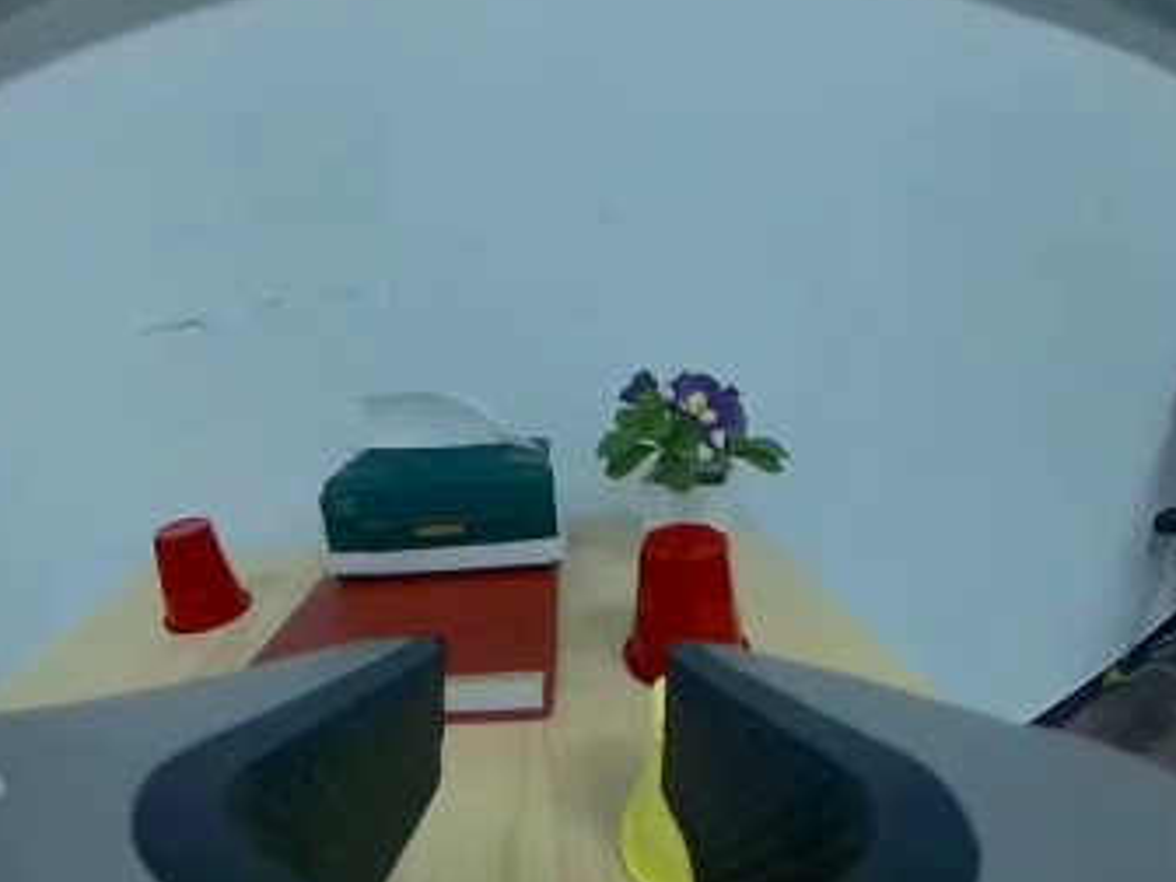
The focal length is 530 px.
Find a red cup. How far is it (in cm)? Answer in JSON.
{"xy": [687, 600], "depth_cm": 25.6}
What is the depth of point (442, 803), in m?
0.200
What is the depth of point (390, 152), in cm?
47.7
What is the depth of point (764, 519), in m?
0.556
